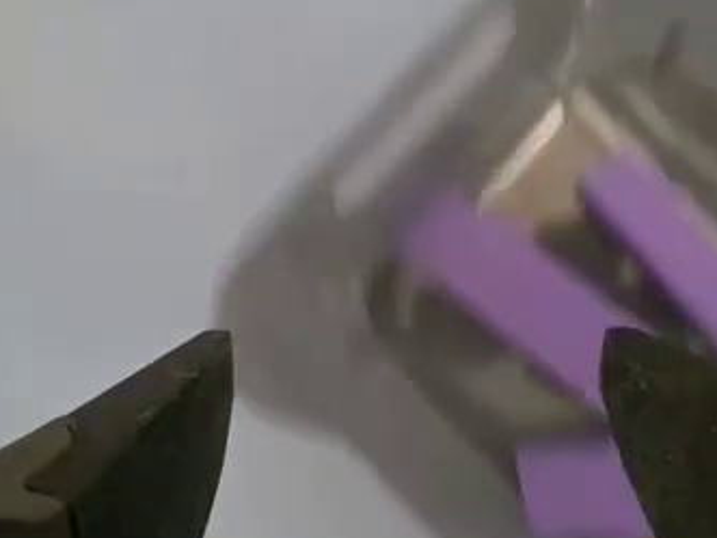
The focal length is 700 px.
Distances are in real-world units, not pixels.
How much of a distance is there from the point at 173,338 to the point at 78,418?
0.565ft

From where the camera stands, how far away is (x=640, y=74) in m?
0.201

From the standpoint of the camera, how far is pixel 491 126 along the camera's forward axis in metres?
0.213

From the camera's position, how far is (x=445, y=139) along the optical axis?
21.6 cm

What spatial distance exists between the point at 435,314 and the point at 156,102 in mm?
121

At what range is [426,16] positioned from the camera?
0.710ft

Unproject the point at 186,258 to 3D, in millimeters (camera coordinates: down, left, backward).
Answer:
(-4, 59, -240)

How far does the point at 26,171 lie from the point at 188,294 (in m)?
0.080

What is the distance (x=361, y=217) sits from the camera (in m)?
0.224

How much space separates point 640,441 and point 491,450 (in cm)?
12.4

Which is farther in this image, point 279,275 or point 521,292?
point 279,275

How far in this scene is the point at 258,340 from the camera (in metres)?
0.234

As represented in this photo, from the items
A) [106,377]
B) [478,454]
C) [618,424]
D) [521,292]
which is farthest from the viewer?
[106,377]

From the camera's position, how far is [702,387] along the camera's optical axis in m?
0.083

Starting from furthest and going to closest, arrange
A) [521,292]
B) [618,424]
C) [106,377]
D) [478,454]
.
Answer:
[106,377], [478,454], [521,292], [618,424]

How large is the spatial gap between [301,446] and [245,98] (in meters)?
0.117

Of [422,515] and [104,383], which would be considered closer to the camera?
[422,515]

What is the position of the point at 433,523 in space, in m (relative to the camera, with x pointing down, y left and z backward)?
(0.079, -0.023, -0.221)

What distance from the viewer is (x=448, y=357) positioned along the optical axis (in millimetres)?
218

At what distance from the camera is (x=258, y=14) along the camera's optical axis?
0.755 ft

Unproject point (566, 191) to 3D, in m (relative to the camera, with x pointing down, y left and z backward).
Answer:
(-0.023, -0.062, -0.208)

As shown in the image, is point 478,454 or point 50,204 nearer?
point 478,454
